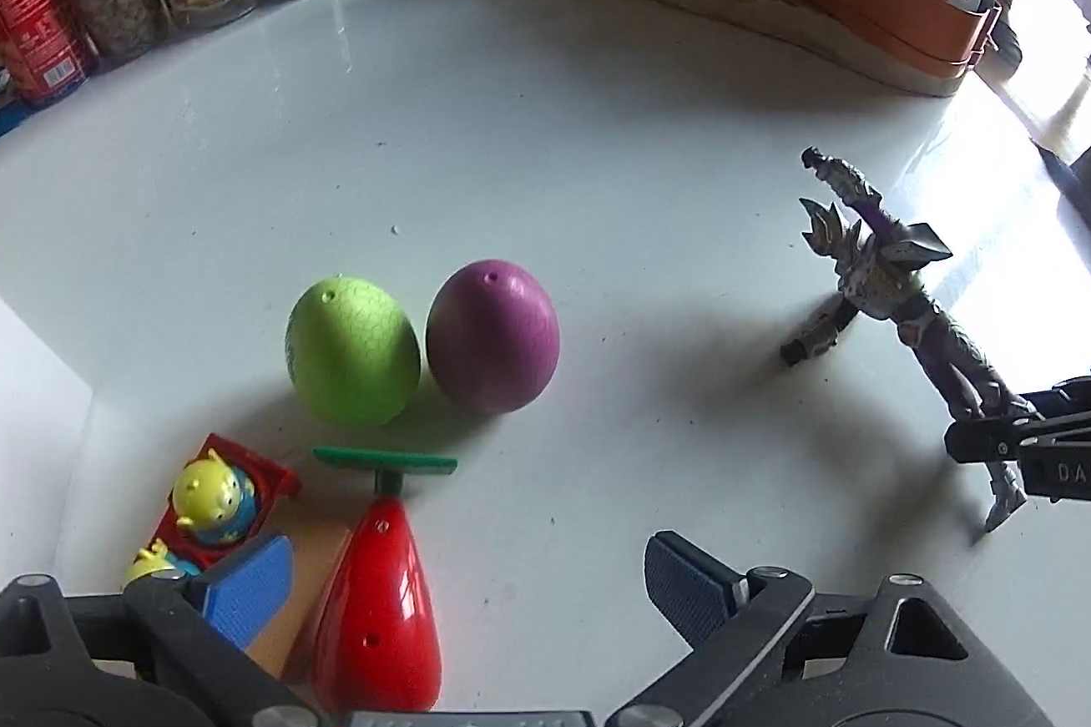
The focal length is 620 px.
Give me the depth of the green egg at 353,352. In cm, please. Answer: The camera is 19 centimeters from the green egg at 353,352.
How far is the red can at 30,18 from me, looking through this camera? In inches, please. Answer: 12 inches from the camera.
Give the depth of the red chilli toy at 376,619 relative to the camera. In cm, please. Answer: Estimated at 17 centimeters.
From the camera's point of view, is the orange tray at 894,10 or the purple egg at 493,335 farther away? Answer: The orange tray.
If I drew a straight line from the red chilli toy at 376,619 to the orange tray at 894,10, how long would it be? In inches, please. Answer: Approximately 18 inches.
